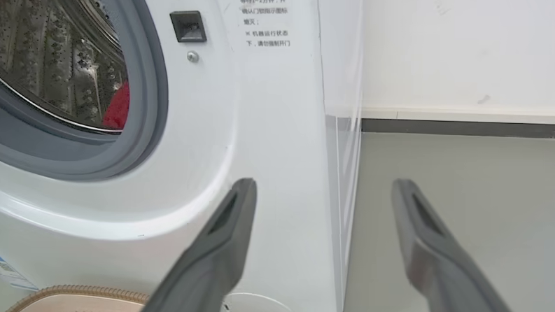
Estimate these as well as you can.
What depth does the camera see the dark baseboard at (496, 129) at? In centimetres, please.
83 centimetres, roughly.
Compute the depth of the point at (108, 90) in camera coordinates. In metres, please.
The camera is 0.70 metres from the point at (108, 90).
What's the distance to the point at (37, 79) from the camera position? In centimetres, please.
Roughly 61 centimetres.
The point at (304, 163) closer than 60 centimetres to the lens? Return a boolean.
True
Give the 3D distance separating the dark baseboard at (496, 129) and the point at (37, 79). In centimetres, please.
Approximately 98 centimetres.
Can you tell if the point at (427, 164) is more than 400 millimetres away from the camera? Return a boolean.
True
